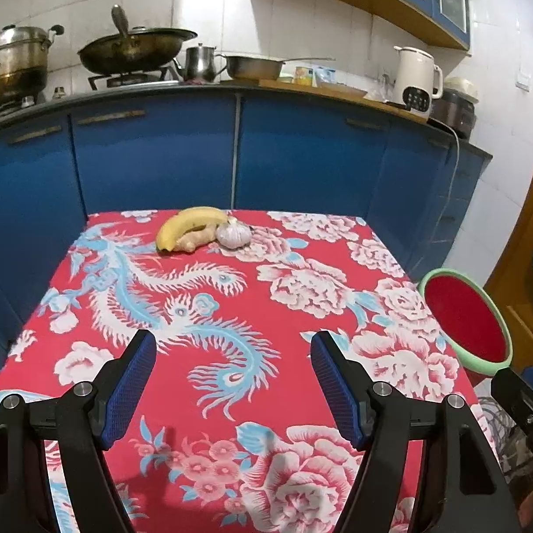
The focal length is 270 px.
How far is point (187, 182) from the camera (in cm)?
62.3
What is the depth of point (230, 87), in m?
0.489
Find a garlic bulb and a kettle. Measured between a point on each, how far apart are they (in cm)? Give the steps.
Garlic bulb: pixel (233, 234), depth ~ 40.7 cm
Kettle: pixel (414, 75), depth ~ 65.2 cm
Gap in the image plane ~ 93.0 cm
Depth gap = 65.2 - 40.7 = 24.5 cm
Distance = sqrt(gap in the image plane**2 + depth gap**2) = sqrt(93.0**2 + 24.5**2) = 96.2 cm
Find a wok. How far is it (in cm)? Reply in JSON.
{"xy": [135, 49], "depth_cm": 49.2}
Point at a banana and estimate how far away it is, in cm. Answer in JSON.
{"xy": [189, 224], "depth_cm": 44.1}
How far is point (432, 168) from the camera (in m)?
0.776
